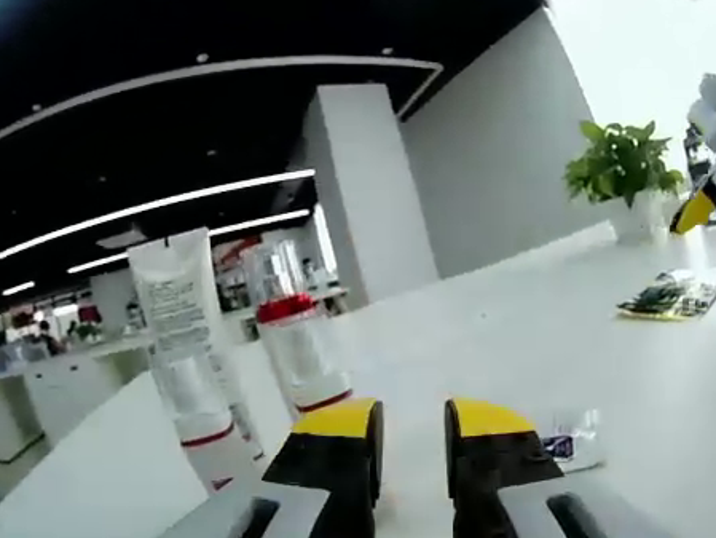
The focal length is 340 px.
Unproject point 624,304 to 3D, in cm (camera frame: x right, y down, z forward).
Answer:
(31.9, 4.9, 31.6)

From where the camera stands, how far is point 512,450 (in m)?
0.069

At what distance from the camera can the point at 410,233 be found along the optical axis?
2.937 meters

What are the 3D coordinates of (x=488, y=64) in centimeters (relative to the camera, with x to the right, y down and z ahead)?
(114.4, -186.3, 250.9)

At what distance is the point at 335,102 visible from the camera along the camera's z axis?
2.804 m

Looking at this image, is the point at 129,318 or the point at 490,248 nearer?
the point at 490,248

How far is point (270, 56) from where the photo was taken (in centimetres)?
230.1

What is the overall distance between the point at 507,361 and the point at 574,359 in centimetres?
7.4

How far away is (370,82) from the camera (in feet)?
10.367

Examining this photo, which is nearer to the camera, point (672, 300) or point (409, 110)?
point (672, 300)

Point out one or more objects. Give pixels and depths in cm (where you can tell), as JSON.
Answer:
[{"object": "clear-capped bottle", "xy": [297, 353]}, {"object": "pouch", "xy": [672, 297], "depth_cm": 26.2}, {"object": "potted plant", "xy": [621, 165], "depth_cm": 68.9}, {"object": "tall white tube", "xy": [174, 305], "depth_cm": 19.5}, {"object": "small silver sachet", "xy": [568, 436], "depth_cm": 16.2}]

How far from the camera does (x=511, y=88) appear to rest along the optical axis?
2373 millimetres

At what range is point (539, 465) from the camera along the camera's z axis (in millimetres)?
61

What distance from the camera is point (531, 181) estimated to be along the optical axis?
2458mm

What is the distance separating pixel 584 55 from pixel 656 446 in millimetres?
2683

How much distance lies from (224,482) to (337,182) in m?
2.800

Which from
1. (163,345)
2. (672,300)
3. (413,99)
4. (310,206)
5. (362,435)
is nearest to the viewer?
(362,435)

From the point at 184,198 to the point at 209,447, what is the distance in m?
4.783
